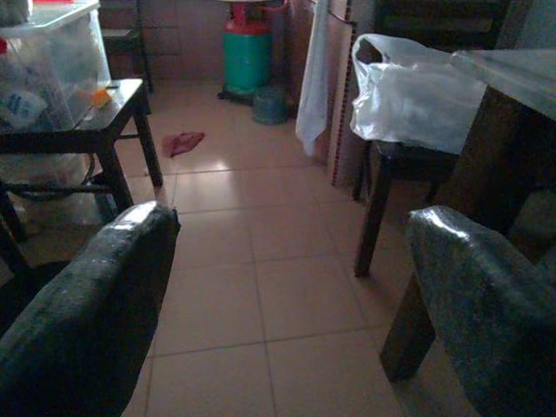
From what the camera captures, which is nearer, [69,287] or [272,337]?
[69,287]

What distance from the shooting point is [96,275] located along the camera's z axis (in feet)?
0.211

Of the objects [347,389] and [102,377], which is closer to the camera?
[102,377]

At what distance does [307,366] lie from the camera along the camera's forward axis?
0.842 metres

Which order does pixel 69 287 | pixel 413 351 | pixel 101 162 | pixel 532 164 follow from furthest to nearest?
pixel 101 162, pixel 413 351, pixel 532 164, pixel 69 287

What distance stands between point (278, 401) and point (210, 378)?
166mm

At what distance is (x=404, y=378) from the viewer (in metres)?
0.813

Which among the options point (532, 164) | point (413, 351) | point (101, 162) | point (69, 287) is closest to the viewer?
point (69, 287)

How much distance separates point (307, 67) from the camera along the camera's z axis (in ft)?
4.394

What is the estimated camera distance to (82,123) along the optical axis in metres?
0.908

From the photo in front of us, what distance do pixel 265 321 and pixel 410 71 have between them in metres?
0.713

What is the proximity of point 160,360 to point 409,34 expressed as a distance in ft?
3.690

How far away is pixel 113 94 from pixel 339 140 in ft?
2.537

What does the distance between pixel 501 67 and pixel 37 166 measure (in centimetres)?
114.2

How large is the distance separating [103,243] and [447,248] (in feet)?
0.245

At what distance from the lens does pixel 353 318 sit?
0.939 meters

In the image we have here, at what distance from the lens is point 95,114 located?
0.955m

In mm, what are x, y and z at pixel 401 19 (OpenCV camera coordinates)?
(357, -540, 1031)

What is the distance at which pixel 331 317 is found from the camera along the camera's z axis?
94.1 centimetres

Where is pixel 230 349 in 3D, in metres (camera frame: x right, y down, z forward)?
(-0.121, 0.360, 0.873)

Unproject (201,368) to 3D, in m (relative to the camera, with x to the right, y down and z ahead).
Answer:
(-0.184, 0.391, 0.836)

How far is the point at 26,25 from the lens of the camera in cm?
78.1

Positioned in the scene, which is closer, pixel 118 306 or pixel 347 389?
pixel 118 306
